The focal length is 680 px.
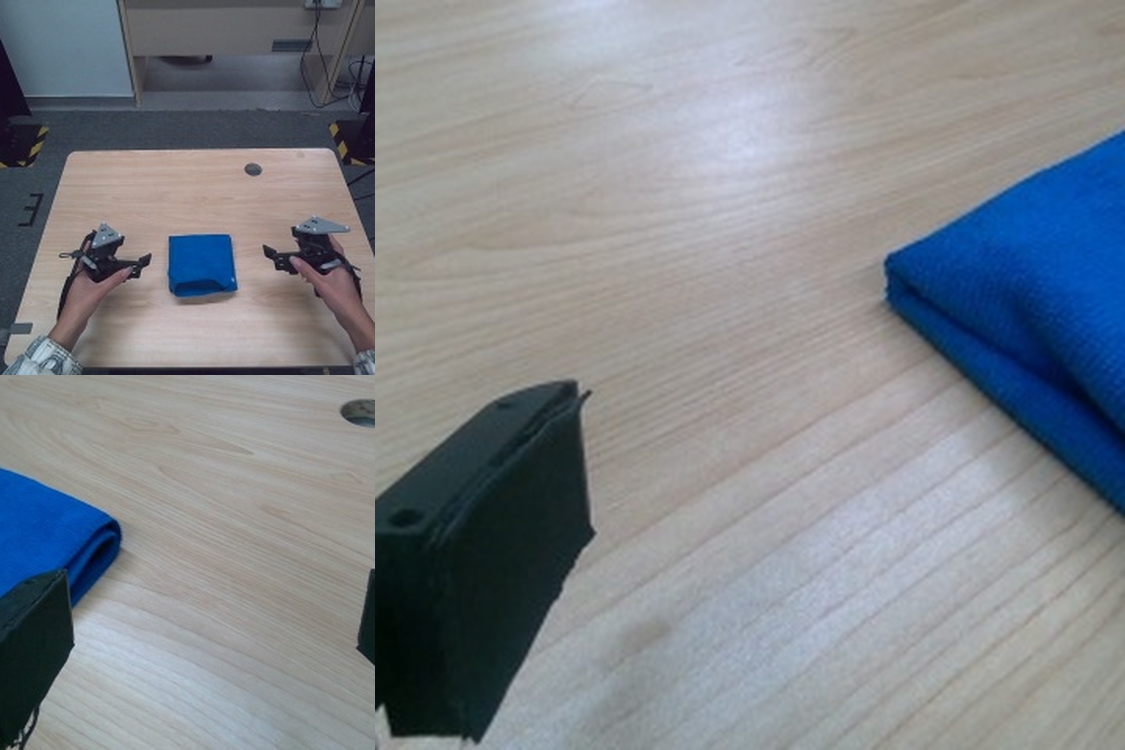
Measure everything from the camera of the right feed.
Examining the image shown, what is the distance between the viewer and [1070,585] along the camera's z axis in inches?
5.81

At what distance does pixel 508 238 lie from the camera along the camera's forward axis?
20.3cm

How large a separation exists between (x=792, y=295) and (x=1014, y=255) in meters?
0.062

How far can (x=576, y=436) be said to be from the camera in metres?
0.092

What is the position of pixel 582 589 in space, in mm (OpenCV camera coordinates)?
(-35, 45, 143)

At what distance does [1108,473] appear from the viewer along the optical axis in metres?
0.153

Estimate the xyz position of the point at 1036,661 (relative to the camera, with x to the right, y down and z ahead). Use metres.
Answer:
(0.060, 0.060, 0.138)

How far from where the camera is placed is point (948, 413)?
0.570ft

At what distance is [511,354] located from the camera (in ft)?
0.584

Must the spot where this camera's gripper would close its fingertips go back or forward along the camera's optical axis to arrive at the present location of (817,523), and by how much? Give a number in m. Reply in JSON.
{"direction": "forward", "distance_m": 0.042}

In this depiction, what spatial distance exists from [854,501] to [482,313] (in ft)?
0.360

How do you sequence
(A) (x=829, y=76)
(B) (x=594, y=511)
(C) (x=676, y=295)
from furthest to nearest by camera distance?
(A) (x=829, y=76) > (C) (x=676, y=295) > (B) (x=594, y=511)

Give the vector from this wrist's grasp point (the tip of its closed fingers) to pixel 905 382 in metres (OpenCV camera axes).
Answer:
(0.025, -0.005, 0.066)

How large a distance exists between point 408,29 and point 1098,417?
28.1cm

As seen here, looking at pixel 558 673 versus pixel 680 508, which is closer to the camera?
pixel 558 673

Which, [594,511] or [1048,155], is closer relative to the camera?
[594,511]

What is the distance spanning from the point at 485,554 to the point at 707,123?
0.204m

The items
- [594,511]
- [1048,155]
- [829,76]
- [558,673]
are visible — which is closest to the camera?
[558,673]

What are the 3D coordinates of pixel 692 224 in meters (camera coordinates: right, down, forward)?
(-0.018, -0.047, 0.211)

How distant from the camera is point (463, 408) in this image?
6.63 inches

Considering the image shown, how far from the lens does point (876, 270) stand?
20.4cm

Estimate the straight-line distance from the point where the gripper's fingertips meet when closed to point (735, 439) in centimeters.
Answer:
5.8

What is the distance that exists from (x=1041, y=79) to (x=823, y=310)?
0.170 metres

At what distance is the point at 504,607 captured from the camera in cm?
7.6

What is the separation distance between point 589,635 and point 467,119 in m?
0.181

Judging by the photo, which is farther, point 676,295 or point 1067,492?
point 676,295

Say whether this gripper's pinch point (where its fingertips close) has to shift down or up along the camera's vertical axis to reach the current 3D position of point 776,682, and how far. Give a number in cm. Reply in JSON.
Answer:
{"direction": "down", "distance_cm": 5.4}
